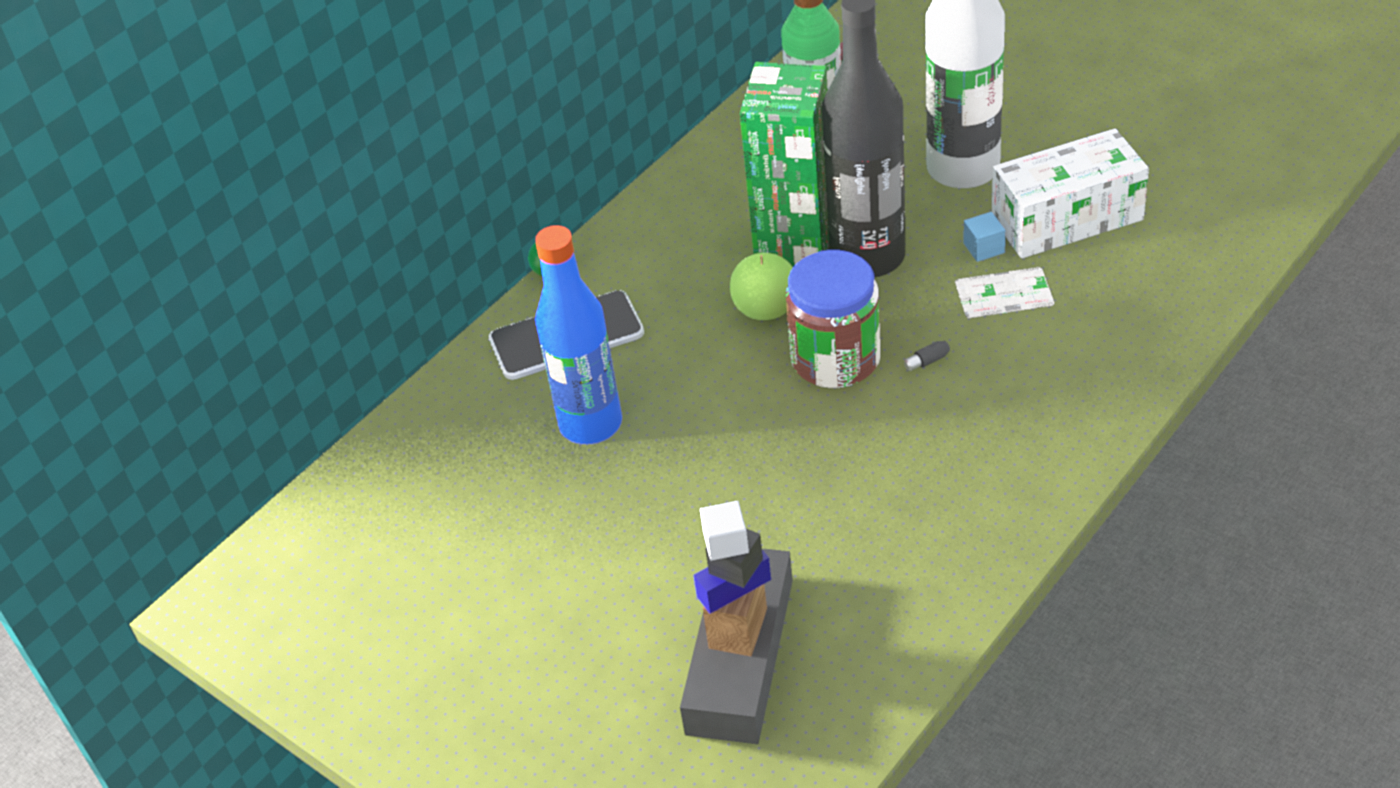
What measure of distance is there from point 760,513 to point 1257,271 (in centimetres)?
55.5

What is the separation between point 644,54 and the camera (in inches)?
95.16

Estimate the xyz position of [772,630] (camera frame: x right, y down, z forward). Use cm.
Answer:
(5.9, 19.2, 152.4)

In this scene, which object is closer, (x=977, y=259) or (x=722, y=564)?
(x=722, y=564)

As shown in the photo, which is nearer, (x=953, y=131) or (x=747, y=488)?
(x=747, y=488)

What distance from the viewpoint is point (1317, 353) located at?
299.9 centimetres

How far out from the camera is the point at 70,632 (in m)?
2.01

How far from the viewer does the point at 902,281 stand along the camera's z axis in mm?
1846

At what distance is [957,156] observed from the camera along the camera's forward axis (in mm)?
1902

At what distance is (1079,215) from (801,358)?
32.7 centimetres

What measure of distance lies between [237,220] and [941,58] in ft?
2.44

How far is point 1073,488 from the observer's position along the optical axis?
5.407 feet

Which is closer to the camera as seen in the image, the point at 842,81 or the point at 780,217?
the point at 842,81

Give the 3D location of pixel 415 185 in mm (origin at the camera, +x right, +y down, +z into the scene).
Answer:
(-328, -241, 2161)

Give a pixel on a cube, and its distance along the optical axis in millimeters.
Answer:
(724, 530), 1415 millimeters

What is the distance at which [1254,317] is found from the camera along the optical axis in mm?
1776

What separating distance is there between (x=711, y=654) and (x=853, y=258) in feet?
1.36

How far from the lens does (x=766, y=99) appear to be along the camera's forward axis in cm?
174.6
